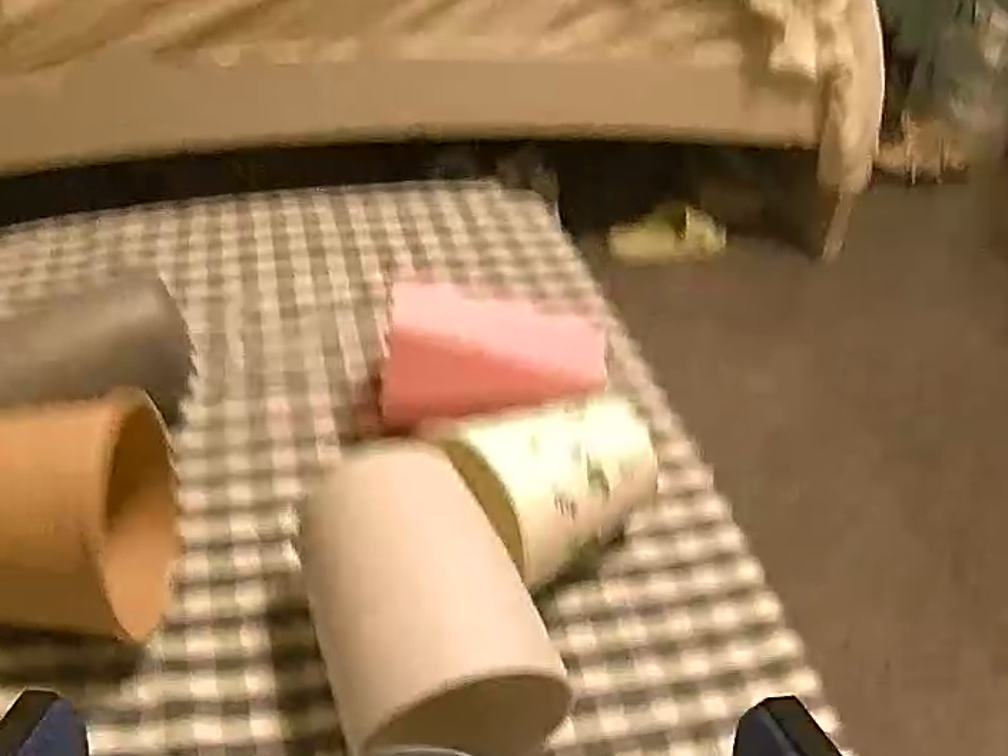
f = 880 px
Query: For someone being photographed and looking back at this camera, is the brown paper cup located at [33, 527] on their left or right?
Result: right
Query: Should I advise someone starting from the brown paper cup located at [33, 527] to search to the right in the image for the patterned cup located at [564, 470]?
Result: yes
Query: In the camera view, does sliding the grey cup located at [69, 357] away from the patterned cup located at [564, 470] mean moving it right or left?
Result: left
